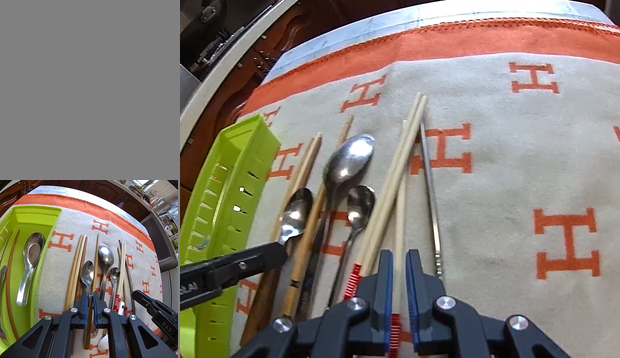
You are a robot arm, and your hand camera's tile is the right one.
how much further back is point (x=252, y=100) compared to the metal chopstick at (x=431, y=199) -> 22.1 centimetres
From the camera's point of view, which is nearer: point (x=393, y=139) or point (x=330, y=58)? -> point (x=393, y=139)
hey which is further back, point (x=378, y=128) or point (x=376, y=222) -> point (x=378, y=128)
